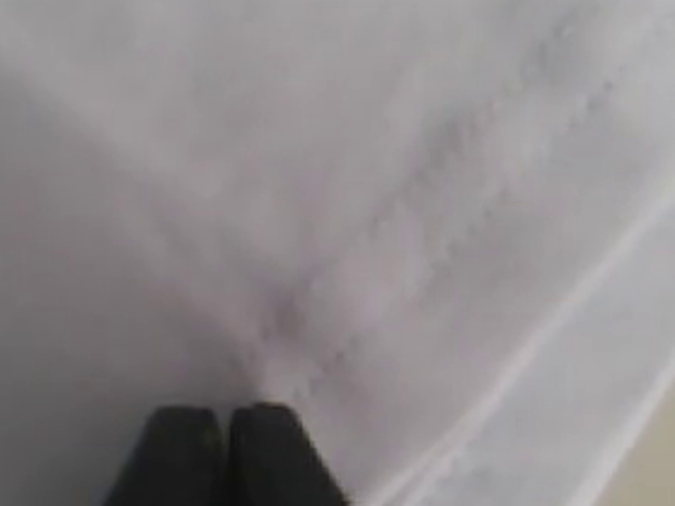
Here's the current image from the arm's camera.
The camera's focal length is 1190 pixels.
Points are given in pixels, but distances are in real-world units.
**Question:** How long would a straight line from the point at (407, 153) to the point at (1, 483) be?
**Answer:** Roughly 57 mm.

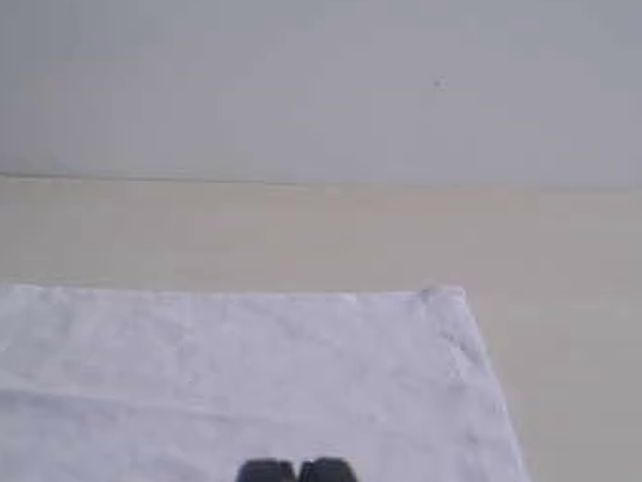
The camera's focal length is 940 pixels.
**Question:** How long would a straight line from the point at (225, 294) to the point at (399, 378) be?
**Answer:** Roughly 125 mm.

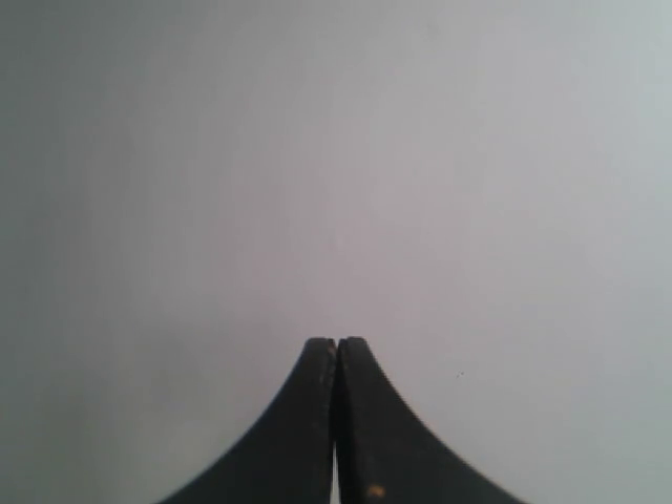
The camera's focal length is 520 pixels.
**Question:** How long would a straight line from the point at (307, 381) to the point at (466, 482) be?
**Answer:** Roughly 36 mm.

